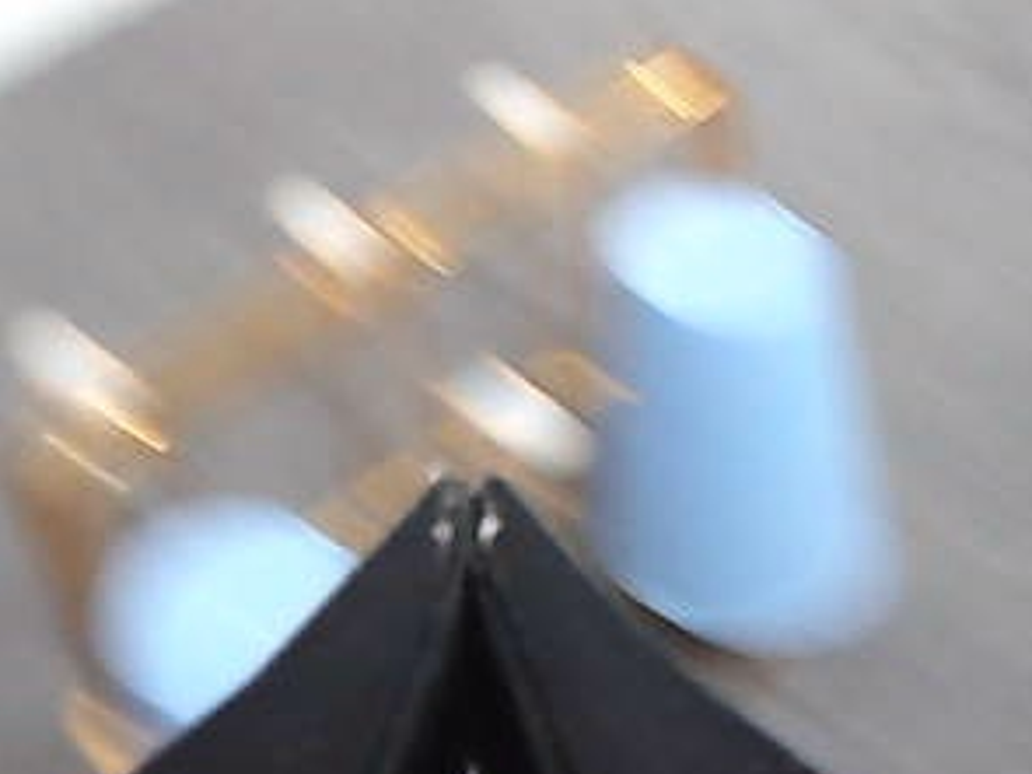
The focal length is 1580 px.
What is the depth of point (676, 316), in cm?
42.4
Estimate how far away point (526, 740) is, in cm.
9.3
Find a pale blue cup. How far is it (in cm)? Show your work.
Pixel: (739, 509)
Endpoints: (746, 187), (746, 649)
Apparent size = 649 - 187 = 462 px
Physical size ≈ 14.3 cm
Depth = focal length × physical size / apparent size = 1580 × 14.3 / 462 = 48.9 cm
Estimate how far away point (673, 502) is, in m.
0.46
